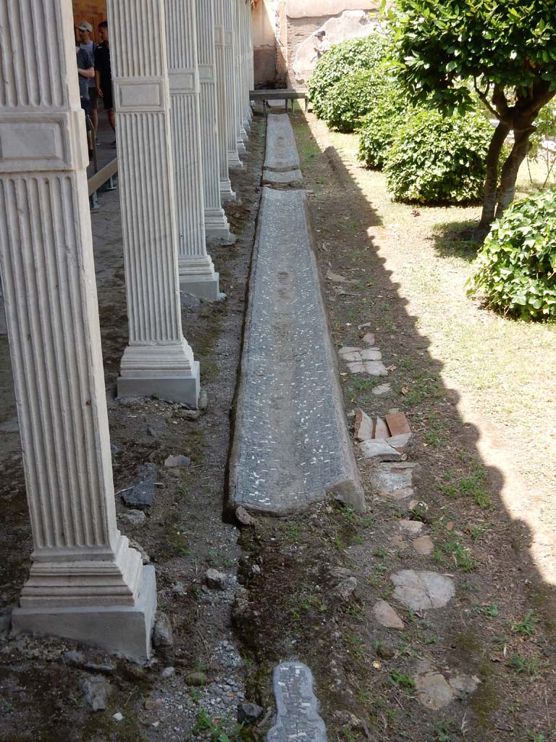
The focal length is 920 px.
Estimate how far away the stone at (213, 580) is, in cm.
271.7
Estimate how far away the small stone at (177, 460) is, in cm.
345.8
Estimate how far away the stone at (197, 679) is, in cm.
232.7
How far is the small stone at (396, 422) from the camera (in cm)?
379.2
